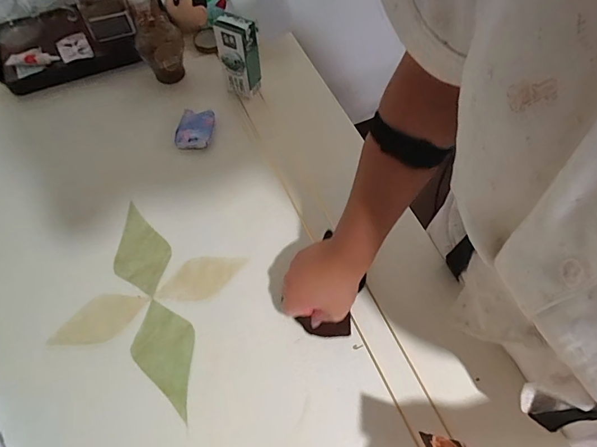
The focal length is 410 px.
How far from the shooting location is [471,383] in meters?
0.502

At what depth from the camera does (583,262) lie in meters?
0.214

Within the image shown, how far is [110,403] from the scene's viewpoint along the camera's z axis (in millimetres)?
497

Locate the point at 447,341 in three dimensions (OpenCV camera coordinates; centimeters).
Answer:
(19.5, 15.4, 52.9)

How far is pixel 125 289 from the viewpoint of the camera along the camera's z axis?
0.570m

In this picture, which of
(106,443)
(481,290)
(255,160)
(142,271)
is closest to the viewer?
(481,290)

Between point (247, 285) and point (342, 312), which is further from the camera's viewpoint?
point (247, 285)

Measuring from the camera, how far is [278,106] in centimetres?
72.3

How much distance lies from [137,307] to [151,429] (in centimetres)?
15.6

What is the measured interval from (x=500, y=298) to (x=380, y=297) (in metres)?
0.220

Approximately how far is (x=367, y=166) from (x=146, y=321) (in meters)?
0.355

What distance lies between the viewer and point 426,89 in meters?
0.346

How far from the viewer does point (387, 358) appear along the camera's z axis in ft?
1.697

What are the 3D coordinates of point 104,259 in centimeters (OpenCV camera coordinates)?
(-27.8, 5.2, 58.8)

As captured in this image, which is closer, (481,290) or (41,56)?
(481,290)

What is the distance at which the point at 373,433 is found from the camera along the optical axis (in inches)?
18.60

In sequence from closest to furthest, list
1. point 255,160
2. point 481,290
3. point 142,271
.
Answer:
point 481,290 → point 142,271 → point 255,160

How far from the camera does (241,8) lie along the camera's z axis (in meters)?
0.764

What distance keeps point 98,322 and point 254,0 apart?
0.619m

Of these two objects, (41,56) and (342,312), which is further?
(41,56)

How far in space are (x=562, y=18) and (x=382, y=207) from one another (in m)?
0.265

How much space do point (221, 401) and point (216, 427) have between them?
1.14 inches

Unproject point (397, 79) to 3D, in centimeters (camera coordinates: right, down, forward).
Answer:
(9.0, -13.1, 36.8)
